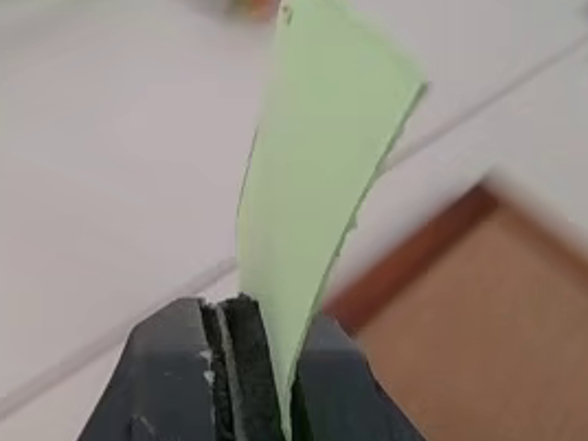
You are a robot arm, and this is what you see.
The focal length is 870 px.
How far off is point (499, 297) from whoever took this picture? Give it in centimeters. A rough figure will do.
Its depth is about 43 cm.
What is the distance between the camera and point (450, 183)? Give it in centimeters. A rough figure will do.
Estimated at 49 cm.
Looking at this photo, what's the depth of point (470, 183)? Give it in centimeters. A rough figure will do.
50 cm or so.
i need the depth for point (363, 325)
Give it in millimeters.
Close to 385 mm.
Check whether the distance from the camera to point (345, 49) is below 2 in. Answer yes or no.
No
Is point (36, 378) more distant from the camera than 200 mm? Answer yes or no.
Yes
